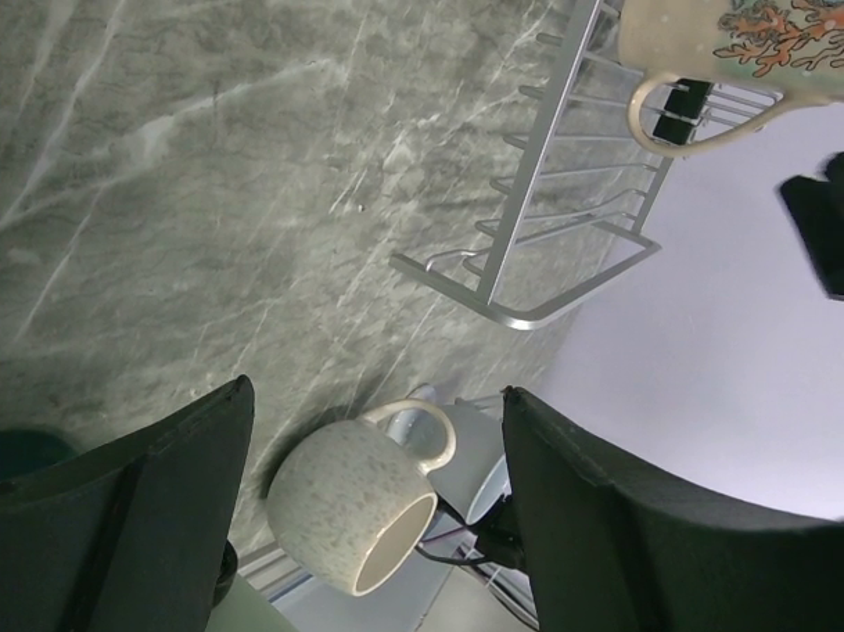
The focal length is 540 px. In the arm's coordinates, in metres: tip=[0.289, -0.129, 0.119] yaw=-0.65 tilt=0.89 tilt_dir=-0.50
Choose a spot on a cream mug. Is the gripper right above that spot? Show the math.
Cream mug: pixel (352, 499)
Spot straight below the gripper: (153, 244)
Offset right in the picture ≈ 0.034 m
Offset up in the picture ≈ -0.165 m
Picture right, in the arm's axes = (cos(yaw), sin(yaw)) = (cos(-0.65), sin(-0.65)) = (0.796, -0.605)
Picture up, in the arm's axes = (-sin(yaw), cos(yaw)) = (0.605, 0.796)
Move = offset right × picture right + offset up × picture up = 0.034 × (0.796, -0.605) + (-0.165) × (0.605, 0.796) = (-0.073, -0.152) m
Target = tip + move = (0.289, -0.129) + (-0.073, -0.152) = (0.216, -0.281) m
Distance to move = √((-0.073)² + (-0.152)²) = 0.169 m
Lined up (within 0.02 m)? 0.169 ≥ 0.02, so no
